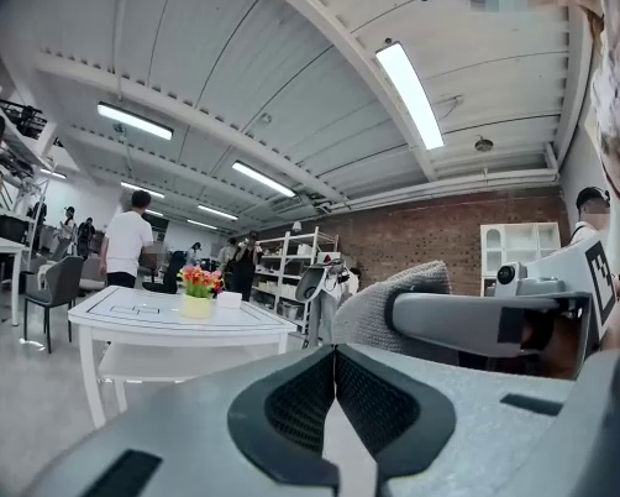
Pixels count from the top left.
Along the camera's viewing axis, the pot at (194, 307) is 0.667 meters out.
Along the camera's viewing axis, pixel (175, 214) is 5.483 meters out.
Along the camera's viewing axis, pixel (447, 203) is 2.517 meters out.
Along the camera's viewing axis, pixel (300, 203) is 4.191 meters out.
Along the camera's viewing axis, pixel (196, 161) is 3.513 meters out.
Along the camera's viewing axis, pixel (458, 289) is 2.168 meters out.
